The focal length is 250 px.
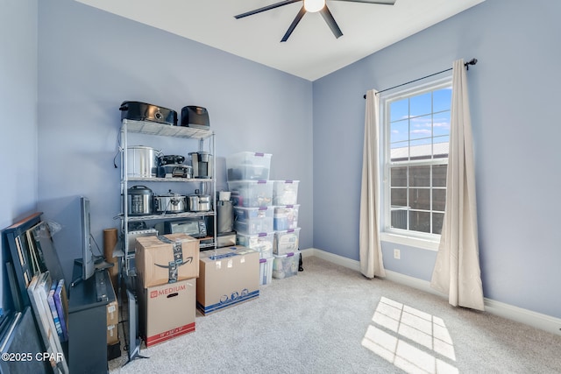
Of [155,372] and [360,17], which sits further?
[360,17]

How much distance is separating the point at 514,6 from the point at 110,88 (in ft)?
12.8

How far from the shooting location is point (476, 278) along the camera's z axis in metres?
2.34

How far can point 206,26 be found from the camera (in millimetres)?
2785

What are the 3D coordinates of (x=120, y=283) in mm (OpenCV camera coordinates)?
(-1599, 964, 2482)

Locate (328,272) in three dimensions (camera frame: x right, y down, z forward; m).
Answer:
(0.66, 1.18, 3.42)

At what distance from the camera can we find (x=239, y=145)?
3.49 meters

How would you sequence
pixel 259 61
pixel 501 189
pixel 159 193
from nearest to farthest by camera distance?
pixel 501 189, pixel 159 193, pixel 259 61

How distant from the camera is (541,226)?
2100 millimetres

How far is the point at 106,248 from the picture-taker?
2459 mm

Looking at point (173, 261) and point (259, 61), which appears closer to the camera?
point (173, 261)

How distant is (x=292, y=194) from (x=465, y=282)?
209 centimetres

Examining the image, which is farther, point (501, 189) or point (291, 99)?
point (291, 99)

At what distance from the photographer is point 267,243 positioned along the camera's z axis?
3.12 m

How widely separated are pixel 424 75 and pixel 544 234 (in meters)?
1.91

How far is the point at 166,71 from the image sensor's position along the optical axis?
289 centimetres

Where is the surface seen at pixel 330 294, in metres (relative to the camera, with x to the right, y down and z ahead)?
(0.56, 1.19, 2.73)

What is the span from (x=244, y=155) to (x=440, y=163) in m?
2.27

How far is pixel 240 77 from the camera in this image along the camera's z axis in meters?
3.48

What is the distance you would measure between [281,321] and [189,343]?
29.9 inches

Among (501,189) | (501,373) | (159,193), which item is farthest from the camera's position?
(159,193)

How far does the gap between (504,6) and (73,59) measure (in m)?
4.06

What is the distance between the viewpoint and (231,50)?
329cm
